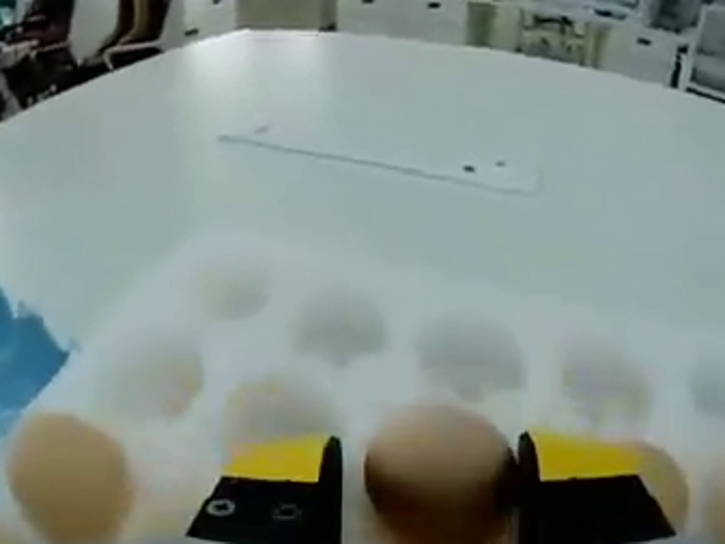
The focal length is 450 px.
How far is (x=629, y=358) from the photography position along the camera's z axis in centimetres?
15.9

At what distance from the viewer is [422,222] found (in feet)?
0.98

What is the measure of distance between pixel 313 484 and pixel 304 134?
1.244 ft

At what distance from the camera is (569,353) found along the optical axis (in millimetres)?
163

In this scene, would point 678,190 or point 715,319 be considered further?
point 678,190

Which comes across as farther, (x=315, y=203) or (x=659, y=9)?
(x=659, y=9)

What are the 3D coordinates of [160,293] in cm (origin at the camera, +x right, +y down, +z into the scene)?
(-9.0, 1.1, 18.9)

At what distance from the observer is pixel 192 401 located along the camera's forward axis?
146 mm

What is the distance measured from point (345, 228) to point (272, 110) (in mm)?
256

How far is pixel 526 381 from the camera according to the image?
0.15 meters

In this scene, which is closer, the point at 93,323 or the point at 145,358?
the point at 145,358

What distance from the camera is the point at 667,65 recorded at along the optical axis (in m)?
1.87

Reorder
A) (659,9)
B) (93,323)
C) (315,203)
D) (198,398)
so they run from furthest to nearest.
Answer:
(659,9) > (315,203) > (93,323) > (198,398)

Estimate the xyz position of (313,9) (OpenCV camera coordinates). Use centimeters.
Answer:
(-47.6, -214.4, 330.6)

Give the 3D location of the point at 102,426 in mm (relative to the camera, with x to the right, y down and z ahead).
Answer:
(-90, 54, 131)

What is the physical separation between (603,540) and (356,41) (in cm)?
90.2

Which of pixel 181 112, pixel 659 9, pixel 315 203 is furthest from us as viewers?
pixel 659 9

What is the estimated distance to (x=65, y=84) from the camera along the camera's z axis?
70.91 inches

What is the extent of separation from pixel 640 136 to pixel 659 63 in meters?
2.16

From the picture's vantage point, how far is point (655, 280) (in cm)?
24.5

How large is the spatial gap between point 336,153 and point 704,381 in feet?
1.07

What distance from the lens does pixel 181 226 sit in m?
0.29

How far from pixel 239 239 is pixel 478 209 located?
0.17 metres
